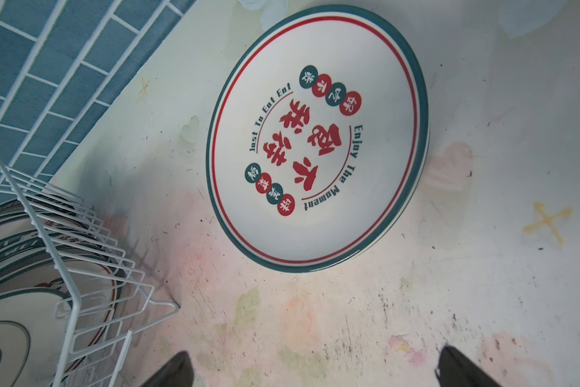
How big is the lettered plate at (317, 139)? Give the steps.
Actual span ≈ 19.3 cm
Edge pixels: (317, 7), (317, 269)
Span in pixels = 269 − 7 = 262 px
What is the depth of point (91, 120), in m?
0.469
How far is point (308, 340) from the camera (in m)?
0.228
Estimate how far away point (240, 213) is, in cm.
22.8
